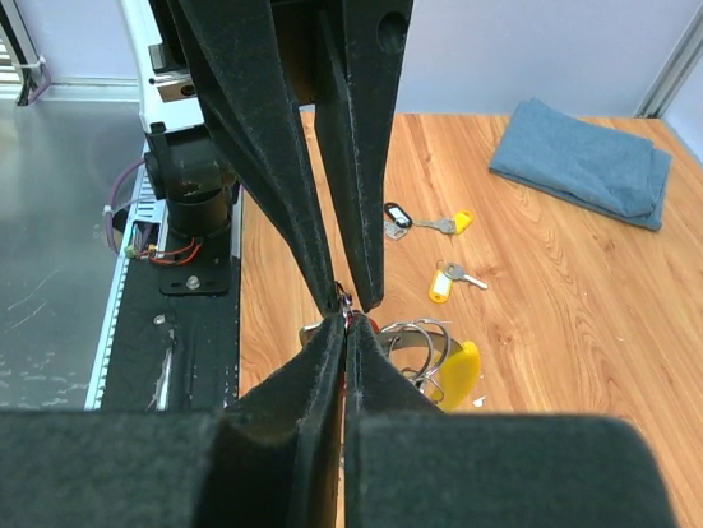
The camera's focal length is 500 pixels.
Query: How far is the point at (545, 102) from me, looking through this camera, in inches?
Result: 34.0
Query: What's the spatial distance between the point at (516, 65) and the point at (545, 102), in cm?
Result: 10.3
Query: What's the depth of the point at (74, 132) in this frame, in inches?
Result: 26.6
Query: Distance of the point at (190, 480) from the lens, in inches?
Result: 1.2
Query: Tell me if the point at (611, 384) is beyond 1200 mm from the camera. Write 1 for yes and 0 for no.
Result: 0
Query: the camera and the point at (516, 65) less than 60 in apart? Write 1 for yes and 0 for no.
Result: 1
